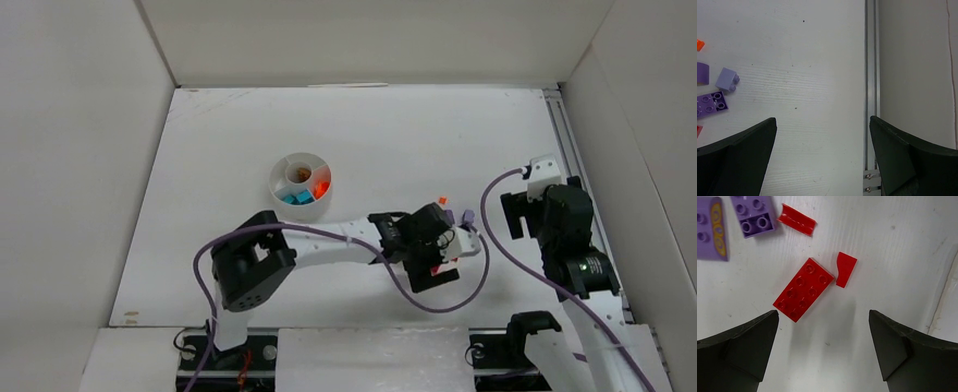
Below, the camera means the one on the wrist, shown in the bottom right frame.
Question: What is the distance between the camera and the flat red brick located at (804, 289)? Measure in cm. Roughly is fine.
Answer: I'd say 16 centimetres.

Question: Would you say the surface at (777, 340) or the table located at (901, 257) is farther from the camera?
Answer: the surface at (777, 340)

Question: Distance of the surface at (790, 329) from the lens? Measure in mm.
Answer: It's about 195 millimetres away.

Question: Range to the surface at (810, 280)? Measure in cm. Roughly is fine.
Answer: Around 16 centimetres.

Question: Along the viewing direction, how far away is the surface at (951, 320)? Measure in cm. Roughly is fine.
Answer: 18 centimetres from the camera.

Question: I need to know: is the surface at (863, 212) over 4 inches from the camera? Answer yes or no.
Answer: yes

